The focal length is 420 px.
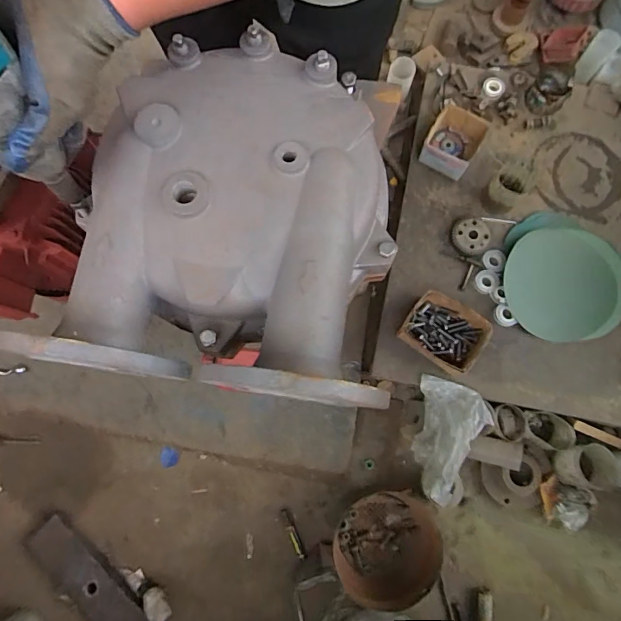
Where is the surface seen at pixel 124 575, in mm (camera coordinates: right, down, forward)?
(-449, 638, 1002)

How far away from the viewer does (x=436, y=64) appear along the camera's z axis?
1194 millimetres

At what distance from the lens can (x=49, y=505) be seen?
103.4cm

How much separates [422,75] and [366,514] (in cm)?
119.5

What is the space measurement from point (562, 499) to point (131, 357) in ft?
3.703

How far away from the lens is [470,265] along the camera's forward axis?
3.433 ft

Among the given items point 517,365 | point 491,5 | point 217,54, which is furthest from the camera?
point 491,5

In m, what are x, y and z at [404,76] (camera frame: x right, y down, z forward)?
(0.258, -0.641, 1.163)

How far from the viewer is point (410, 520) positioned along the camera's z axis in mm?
1026

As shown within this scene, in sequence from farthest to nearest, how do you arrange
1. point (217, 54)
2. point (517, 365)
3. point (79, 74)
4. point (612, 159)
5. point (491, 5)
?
point (491, 5)
point (612, 159)
point (517, 365)
point (217, 54)
point (79, 74)

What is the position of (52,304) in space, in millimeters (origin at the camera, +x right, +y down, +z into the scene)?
(-711, -17, 1163)

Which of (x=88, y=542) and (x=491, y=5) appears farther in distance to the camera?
(x=491, y=5)

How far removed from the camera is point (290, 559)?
3.384ft

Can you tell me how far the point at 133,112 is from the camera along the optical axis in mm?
432

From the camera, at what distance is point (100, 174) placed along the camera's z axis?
1.403 feet

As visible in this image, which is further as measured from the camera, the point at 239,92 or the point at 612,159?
the point at 612,159

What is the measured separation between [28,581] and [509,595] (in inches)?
47.56

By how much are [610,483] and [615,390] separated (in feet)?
0.732

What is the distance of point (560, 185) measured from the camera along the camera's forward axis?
112.5 cm

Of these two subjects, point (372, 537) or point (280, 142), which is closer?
point (280, 142)

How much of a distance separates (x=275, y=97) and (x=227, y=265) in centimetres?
17.5

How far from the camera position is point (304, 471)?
41.84 inches

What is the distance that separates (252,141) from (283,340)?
0.195 m
